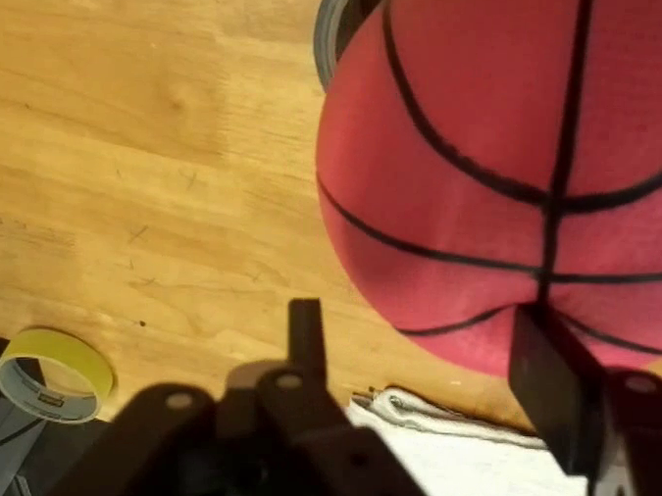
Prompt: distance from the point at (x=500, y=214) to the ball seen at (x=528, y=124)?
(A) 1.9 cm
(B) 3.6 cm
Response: (A)

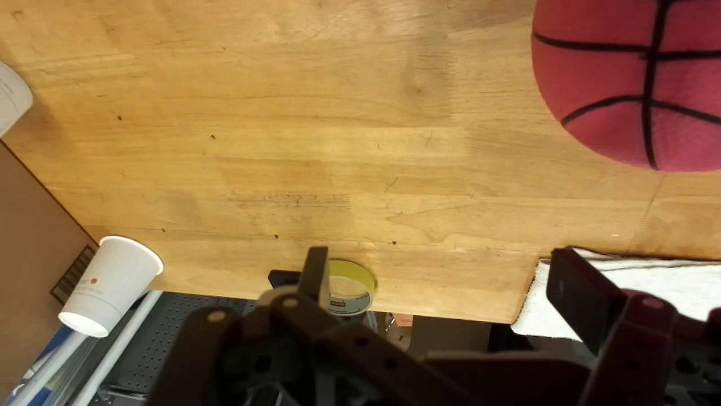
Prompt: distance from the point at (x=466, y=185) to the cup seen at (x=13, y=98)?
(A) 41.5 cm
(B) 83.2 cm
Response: (A)

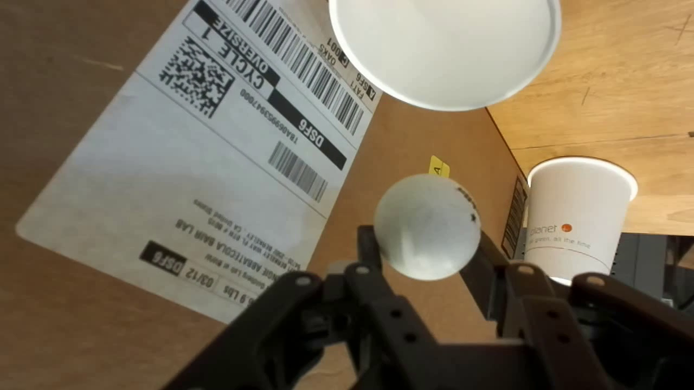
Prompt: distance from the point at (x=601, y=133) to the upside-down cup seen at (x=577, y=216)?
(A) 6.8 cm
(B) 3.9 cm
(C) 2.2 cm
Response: (A)

